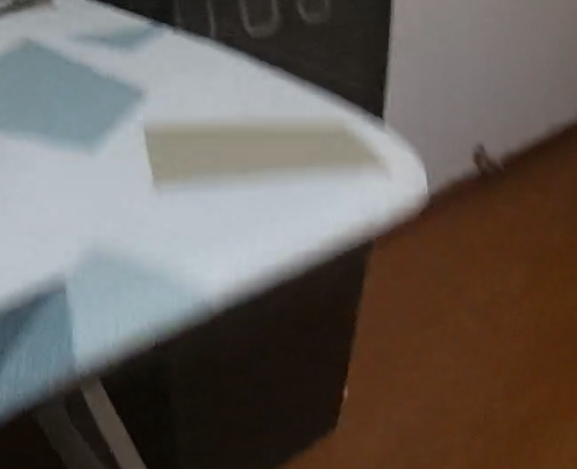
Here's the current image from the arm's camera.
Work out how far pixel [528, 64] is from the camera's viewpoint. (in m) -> 1.492 m
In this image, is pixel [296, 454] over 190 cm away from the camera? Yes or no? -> No
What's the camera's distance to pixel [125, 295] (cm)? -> 18.0 cm
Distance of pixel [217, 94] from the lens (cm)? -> 28.8 cm
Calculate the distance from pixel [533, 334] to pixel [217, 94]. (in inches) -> 44.1 in
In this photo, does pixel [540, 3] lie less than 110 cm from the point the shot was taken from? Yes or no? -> No
